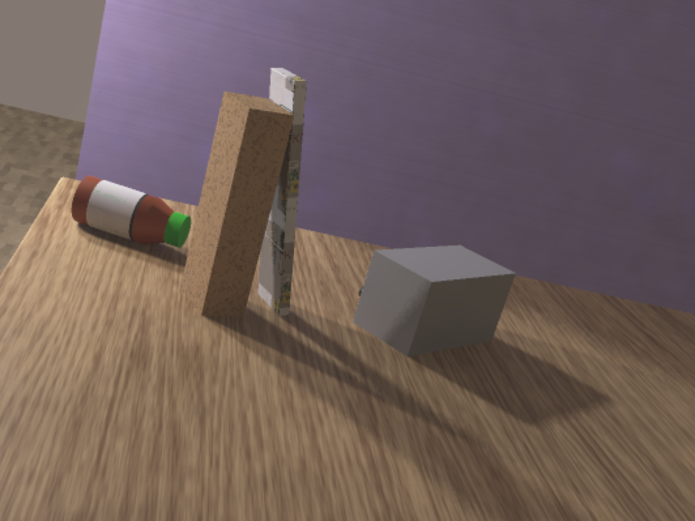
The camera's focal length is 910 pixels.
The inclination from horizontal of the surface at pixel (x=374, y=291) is 90 degrees.
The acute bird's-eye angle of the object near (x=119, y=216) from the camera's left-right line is 12 degrees.
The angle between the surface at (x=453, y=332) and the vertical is 0 degrees.
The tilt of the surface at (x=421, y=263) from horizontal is 0 degrees.
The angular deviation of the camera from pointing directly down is 72 degrees.
